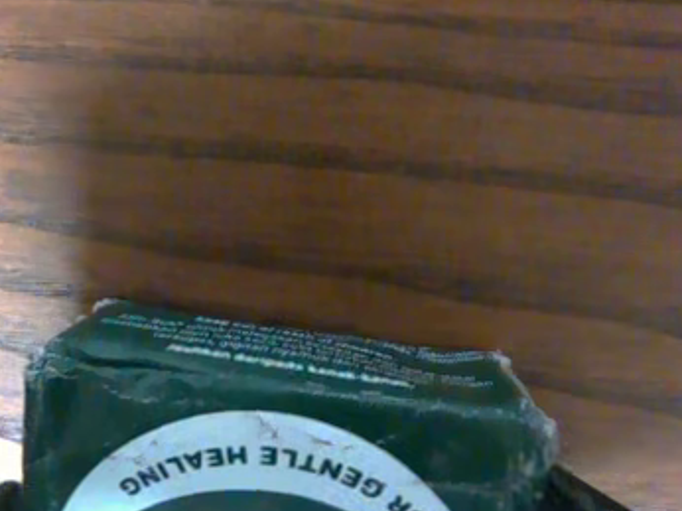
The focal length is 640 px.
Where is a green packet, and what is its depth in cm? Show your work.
Pixel: (284, 476)
Endpoints: (24, 474), (545, 474)
Size in pixels = 545 - 24 = 521 px
Real size ~ 6.3 cm
Depth = focal length * real size / size in pixels = 640 * 6.3 / 521 = 7.7 cm
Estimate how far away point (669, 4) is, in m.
0.085
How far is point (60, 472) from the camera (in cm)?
7.8
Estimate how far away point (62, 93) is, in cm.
9.6
